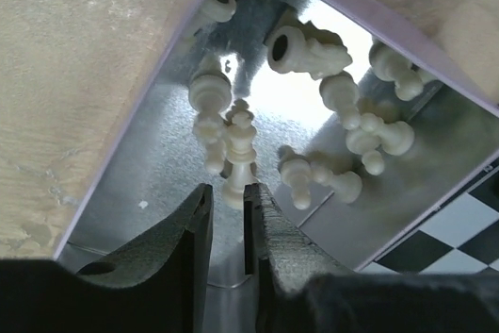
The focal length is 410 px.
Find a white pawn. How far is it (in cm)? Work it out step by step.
Pixel: (339, 91)
Endpoints: (327, 108), (359, 95)
Apparent span = sqrt((359 - 327)^2 + (108 - 95)^2) = 35 px
Real span: about 1.4 cm
Distance = focal length * real span / apparent span = 410 * 1.4 / 35 = 16.4 cm
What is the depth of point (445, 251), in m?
0.225
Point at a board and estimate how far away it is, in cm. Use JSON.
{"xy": [474, 238], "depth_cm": 21.9}
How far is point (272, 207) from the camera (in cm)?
11.7
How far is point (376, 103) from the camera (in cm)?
17.9
